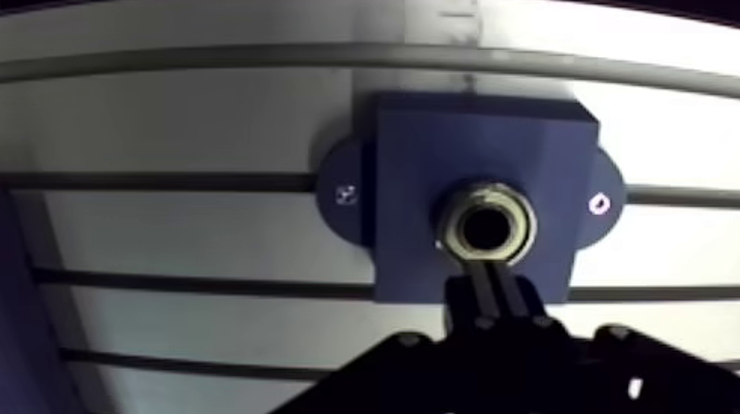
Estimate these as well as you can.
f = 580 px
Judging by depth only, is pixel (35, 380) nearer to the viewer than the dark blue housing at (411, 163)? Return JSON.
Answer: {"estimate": false}
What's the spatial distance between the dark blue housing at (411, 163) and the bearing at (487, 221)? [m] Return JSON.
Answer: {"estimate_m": 0.033}
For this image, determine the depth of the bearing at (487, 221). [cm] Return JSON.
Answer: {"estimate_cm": 19.5}
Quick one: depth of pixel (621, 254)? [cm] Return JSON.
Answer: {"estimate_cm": 23.3}
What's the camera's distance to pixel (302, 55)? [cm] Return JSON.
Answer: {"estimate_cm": 20.5}
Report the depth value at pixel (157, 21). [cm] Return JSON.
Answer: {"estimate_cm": 19.4}
